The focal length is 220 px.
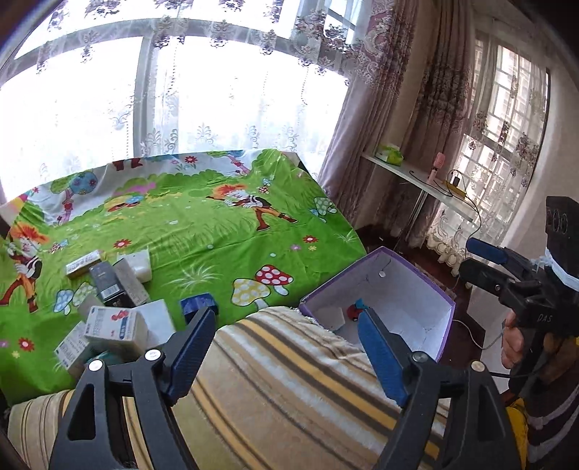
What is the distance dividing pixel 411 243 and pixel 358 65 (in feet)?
4.573

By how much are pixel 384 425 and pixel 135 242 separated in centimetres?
47.1

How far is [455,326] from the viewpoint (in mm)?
1098

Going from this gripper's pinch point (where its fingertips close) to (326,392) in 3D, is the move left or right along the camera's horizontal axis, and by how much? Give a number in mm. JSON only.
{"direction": "right", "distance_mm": 32}

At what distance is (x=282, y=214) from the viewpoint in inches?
21.68

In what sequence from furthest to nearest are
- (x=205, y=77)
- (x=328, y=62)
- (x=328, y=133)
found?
1. (x=328, y=133)
2. (x=328, y=62)
3. (x=205, y=77)

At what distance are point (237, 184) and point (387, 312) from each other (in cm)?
55.5

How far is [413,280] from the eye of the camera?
475 millimetres

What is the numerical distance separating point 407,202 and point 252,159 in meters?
1.341

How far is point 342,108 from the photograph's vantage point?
933 mm

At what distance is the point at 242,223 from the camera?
0.486m

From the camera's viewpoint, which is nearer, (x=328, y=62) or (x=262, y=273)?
(x=262, y=273)

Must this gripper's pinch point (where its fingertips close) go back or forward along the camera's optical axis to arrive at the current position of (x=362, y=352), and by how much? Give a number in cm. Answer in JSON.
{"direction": "forward", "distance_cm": 7.9}

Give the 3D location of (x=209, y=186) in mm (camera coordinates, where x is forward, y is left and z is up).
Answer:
(615, 224, 187)

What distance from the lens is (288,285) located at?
1.207ft

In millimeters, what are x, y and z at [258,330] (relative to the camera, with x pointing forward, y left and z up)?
(227, 29, -87)

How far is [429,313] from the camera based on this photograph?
452 millimetres

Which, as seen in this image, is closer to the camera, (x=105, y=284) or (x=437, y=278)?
(x=105, y=284)

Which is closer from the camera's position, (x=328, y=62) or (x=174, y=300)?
(x=174, y=300)

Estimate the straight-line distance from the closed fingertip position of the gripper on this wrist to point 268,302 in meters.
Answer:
0.208

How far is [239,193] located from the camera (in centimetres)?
61.0

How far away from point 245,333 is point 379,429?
0.162m

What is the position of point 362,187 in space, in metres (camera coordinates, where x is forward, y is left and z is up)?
(1.304, -0.482, 0.395)

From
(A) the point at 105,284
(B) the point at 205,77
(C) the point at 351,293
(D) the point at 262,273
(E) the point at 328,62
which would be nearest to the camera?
(A) the point at 105,284

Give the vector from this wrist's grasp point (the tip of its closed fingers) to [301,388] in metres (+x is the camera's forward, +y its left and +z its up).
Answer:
(0.019, -0.013, -0.073)

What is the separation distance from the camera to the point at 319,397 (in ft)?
0.466

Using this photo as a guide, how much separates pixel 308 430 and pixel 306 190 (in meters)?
0.546
